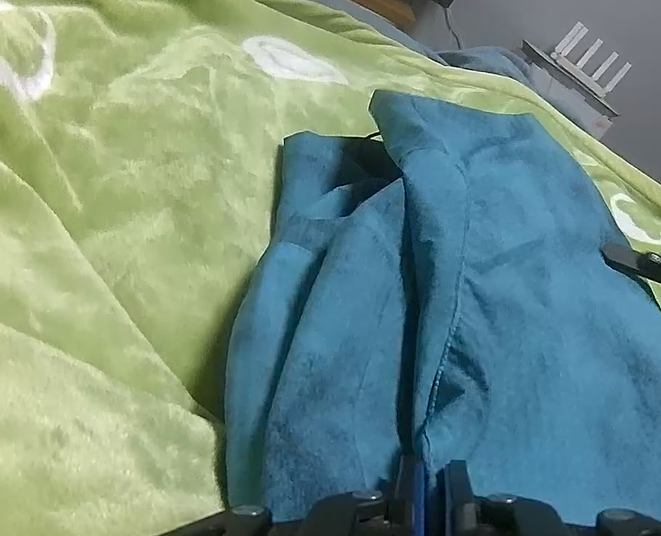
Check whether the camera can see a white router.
yes
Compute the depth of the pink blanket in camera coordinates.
pink blanket not visible
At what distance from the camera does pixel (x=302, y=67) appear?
48.0 cm
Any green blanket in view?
yes
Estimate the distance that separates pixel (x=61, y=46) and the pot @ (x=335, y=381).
not in this picture
